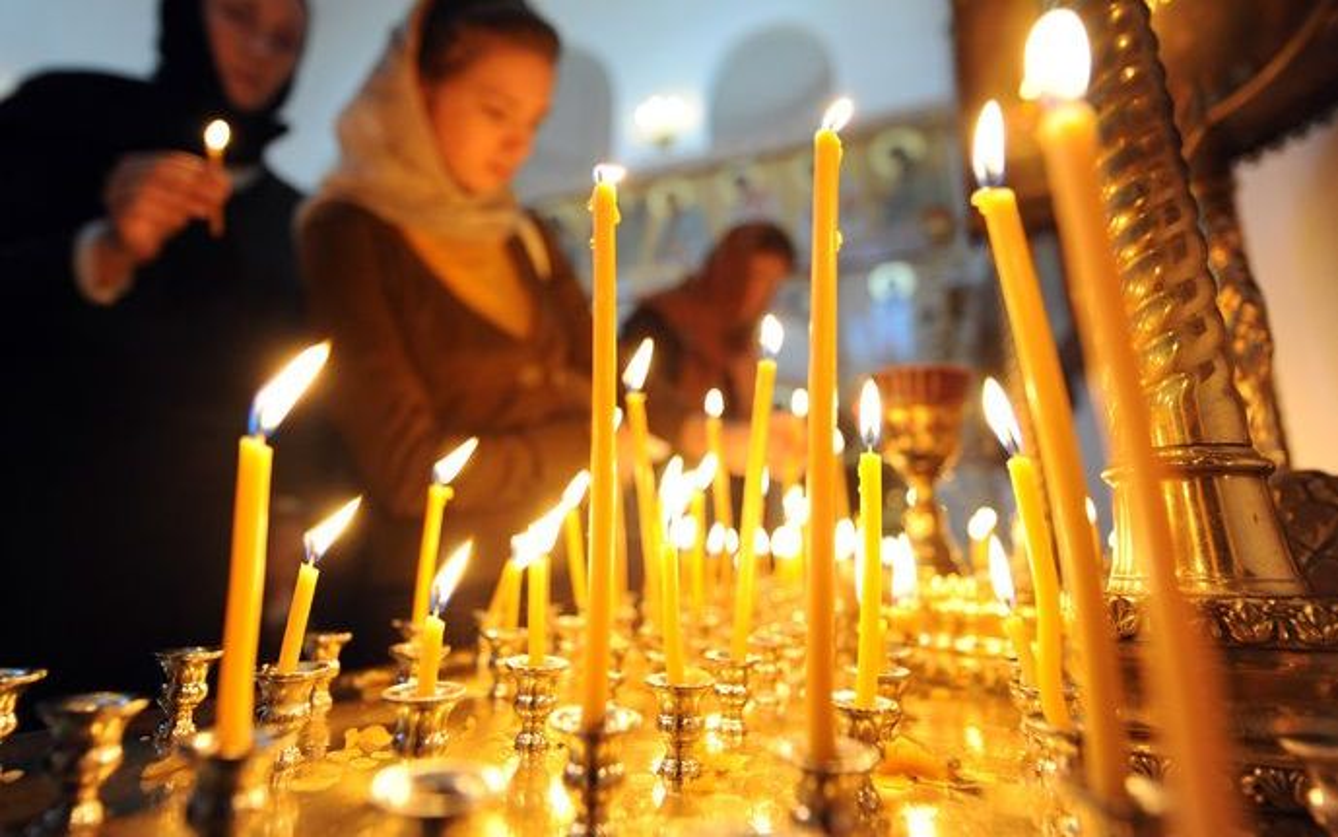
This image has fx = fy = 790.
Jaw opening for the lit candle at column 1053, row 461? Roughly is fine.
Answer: 7 mm.
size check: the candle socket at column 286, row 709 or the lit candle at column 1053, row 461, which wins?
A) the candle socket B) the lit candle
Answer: B) the lit candle
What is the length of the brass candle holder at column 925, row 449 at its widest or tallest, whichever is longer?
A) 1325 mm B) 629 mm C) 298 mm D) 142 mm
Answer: D) 142 mm
